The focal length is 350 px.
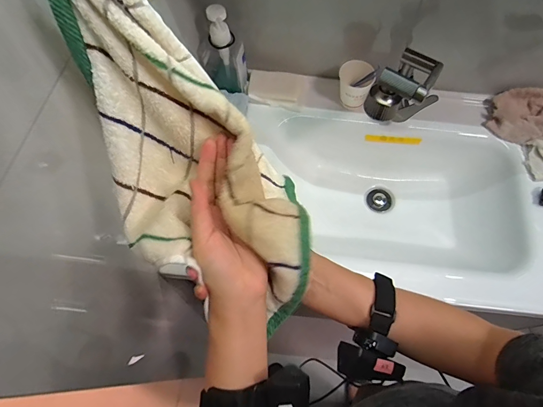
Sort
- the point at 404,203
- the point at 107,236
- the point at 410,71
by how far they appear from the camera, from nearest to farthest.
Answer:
the point at 107,236, the point at 410,71, the point at 404,203

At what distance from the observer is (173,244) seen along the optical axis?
32.4 cm

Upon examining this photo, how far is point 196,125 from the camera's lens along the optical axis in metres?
0.35

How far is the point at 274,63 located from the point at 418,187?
45.0 cm

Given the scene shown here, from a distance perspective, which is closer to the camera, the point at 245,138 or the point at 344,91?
the point at 245,138

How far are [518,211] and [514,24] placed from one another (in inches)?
22.39

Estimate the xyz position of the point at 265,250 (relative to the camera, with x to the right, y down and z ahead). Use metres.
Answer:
(-0.004, 0.043, 0.329)

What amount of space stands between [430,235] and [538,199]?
0.22 meters

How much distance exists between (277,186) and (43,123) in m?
0.24

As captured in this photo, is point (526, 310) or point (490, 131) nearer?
point (526, 310)

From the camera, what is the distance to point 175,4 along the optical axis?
587mm

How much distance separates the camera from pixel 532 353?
0.29m

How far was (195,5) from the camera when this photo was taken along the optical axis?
648mm

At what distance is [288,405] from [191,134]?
10.31 inches

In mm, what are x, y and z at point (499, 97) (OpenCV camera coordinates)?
(483, -227, 693)

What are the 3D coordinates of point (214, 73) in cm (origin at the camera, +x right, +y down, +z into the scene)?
(-11.2, -26.3, 73.0)

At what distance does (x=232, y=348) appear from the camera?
0.33 meters

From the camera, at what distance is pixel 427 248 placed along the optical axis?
72.1cm

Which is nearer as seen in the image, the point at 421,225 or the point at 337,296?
the point at 337,296

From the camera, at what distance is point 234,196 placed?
335mm

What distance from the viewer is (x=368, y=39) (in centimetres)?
73.8

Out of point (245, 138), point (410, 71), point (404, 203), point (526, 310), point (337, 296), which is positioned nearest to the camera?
point (245, 138)

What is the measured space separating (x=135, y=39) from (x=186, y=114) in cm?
7.4
